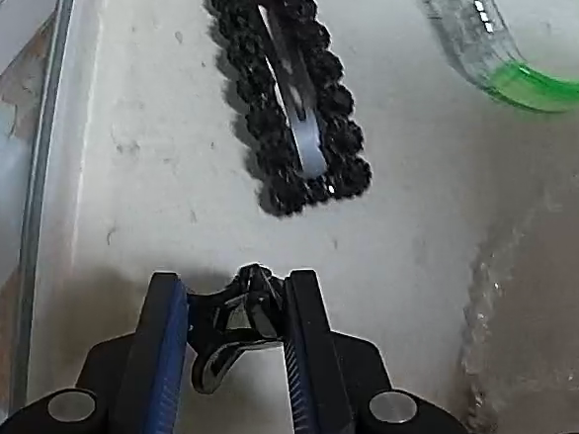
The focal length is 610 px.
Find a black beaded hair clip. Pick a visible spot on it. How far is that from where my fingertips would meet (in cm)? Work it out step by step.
Where the fingertips would meet: at (234, 290), depth: about 13.1 cm
Black beaded hair clip: at (303, 130), depth: about 15.9 cm
Ahead = object depth - fingertip depth = 15.9 - 13.1 = 2.8 cm
Right of the fingertips: about 1.8 cm
Down from the fingertips: about -3.5 cm
Total distance = sqrt(ahead^2 + right^2 + down^2) = sqrt(2.8^2 + 1.8^2 + (-3.5)^2) = 4.8 cm
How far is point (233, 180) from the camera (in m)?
0.164
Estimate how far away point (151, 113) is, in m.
0.170
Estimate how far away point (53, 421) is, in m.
0.075
